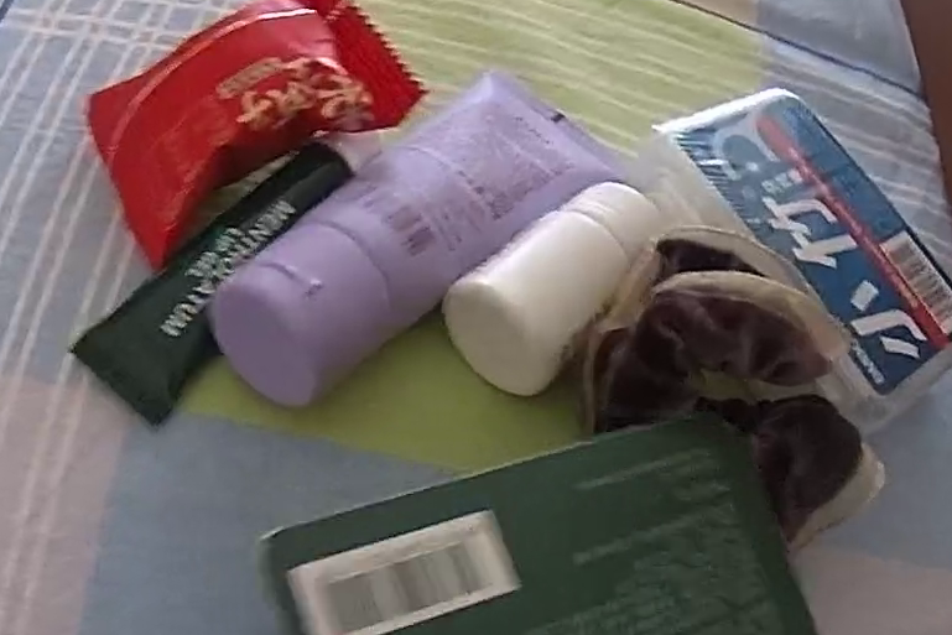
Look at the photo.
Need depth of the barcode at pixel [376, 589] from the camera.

5 inches

